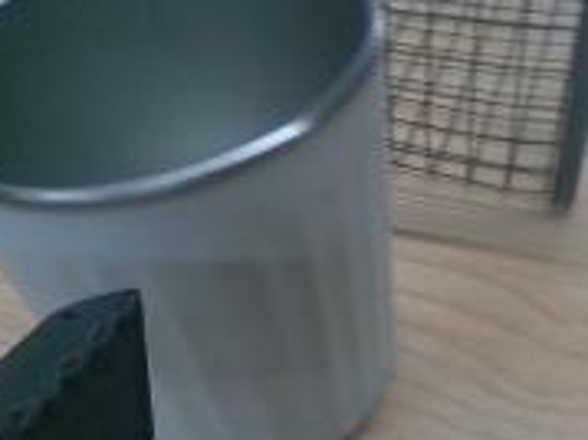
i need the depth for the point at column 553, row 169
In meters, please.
Estimated at 0.245 meters.
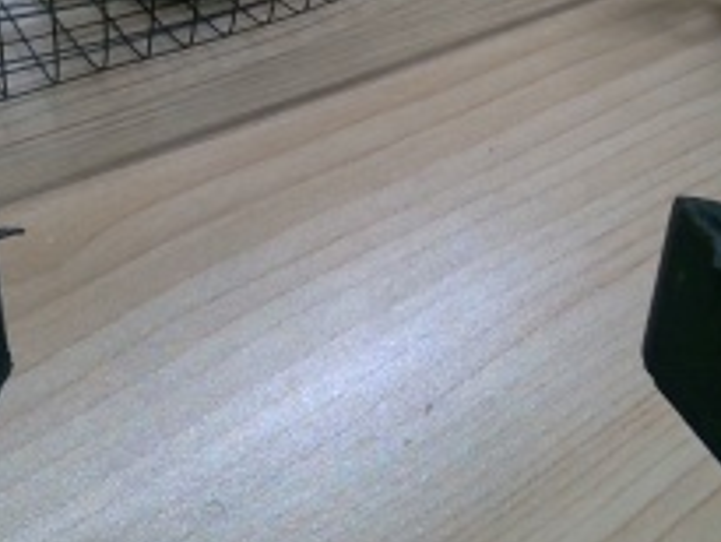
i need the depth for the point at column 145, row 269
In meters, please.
Estimated at 0.173 meters.
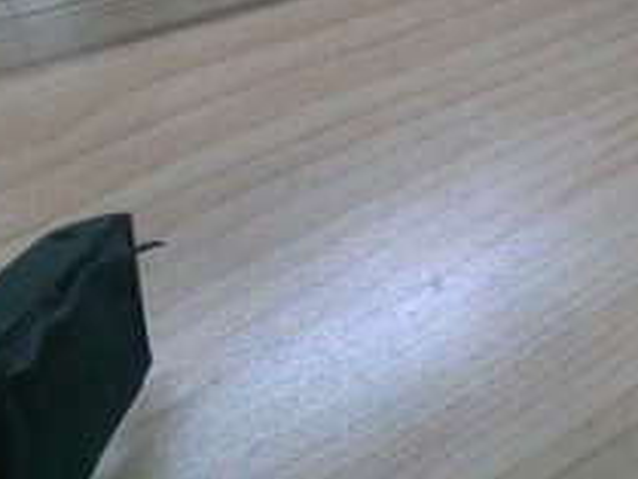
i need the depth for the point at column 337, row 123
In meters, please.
Estimated at 0.161 meters.
